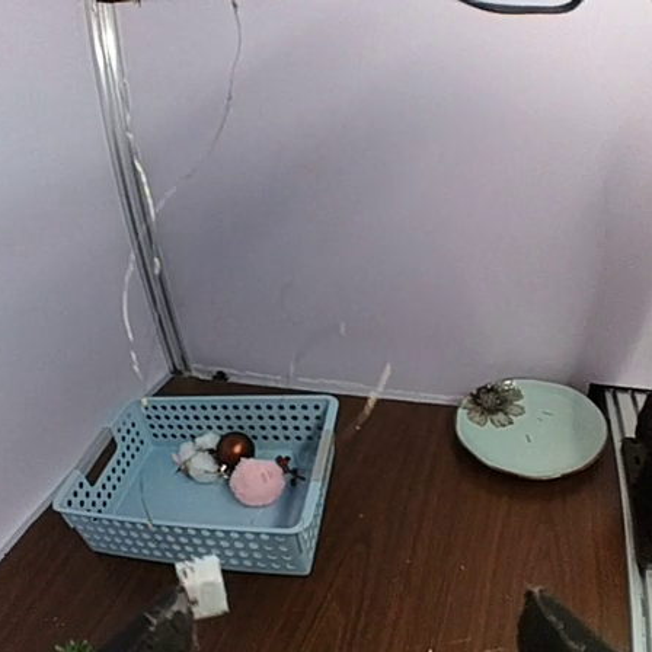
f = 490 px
[INFO] the light-blue basket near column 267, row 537 along-axis offset from the fingertips: 25.4 centimeters
[INFO] the light-blue basket left or right of hand: Left
